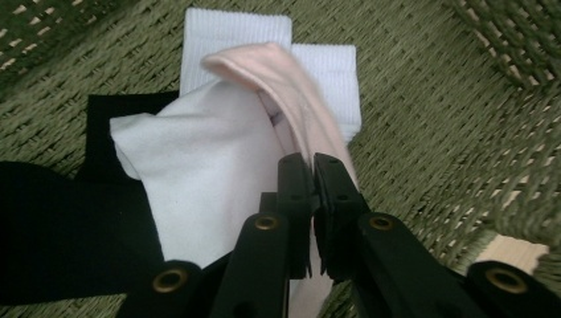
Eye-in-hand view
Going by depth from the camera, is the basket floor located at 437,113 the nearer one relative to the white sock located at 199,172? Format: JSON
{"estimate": false}
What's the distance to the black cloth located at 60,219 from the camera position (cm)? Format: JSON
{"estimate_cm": 15.3}
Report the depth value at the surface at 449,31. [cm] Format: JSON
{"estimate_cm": 23.2}
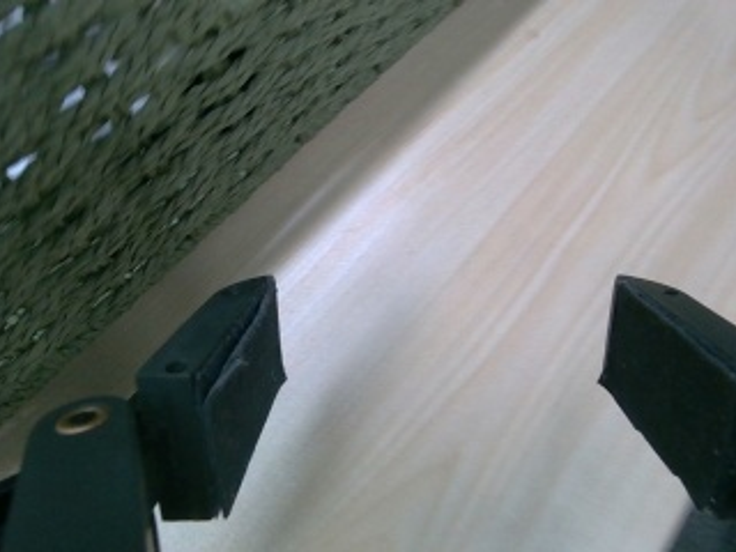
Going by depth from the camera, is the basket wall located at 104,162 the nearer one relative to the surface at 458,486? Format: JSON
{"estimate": true}
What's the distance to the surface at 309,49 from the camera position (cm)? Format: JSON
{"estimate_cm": 15.1}
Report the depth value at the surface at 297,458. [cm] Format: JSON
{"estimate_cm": 15.4}
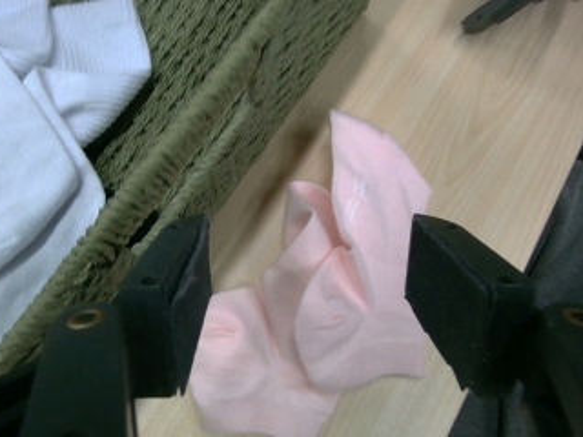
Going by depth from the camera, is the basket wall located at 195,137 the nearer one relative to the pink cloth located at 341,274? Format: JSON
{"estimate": true}
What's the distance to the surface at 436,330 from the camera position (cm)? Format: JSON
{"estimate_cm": 9.0}
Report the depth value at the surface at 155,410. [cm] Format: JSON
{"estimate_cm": 20.8}
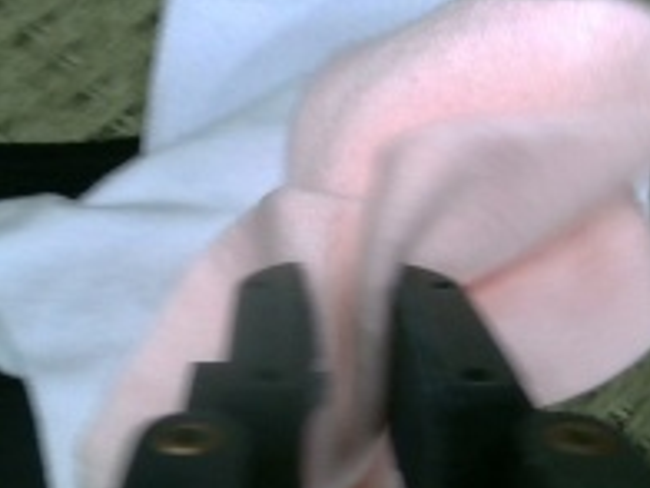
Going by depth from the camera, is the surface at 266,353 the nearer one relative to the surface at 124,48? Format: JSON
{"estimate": true}
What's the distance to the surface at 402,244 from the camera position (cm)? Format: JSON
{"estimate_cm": 11.4}
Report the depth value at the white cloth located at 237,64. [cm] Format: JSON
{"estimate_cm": 16.9}
